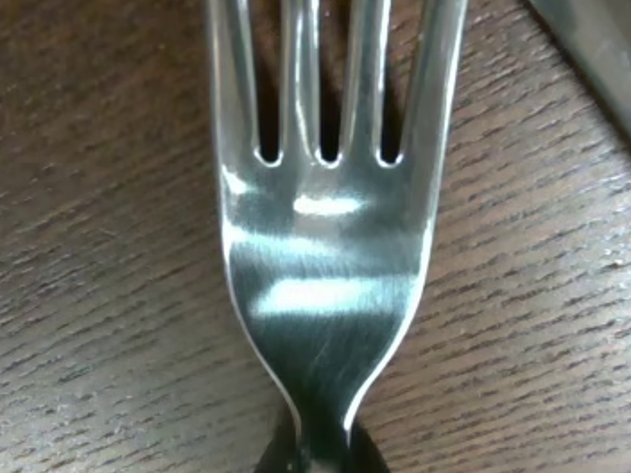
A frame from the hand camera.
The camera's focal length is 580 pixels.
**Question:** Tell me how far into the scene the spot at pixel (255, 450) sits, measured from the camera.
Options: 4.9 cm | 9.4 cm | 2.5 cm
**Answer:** 9.4 cm

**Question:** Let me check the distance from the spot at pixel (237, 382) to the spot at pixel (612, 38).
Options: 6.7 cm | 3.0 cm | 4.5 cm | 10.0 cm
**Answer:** 6.7 cm

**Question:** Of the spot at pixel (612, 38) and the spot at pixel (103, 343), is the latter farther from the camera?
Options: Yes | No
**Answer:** Yes

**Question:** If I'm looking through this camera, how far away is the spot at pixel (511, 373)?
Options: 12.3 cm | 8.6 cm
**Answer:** 8.6 cm

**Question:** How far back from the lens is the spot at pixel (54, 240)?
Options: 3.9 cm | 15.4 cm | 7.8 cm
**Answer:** 7.8 cm

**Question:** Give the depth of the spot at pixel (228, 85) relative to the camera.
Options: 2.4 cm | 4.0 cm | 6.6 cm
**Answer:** 6.6 cm

